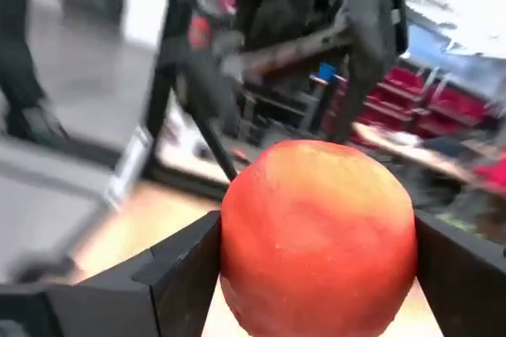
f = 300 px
Input: The gripper tips — how far from the orange at [320, 244] (m)? Leave out the unit.
Output: 0.027
